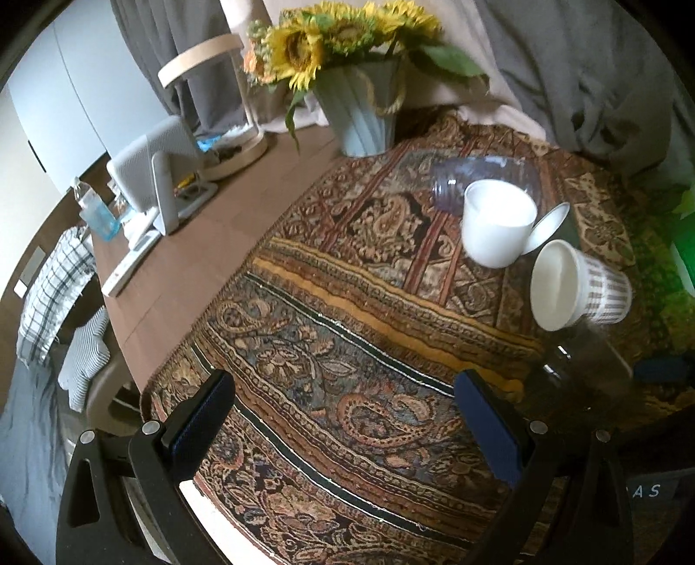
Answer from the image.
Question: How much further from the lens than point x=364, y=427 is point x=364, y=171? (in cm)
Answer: About 19.1 cm.

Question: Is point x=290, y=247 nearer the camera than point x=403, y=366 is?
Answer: No.

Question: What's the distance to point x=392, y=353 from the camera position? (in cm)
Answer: About 20.8 cm.

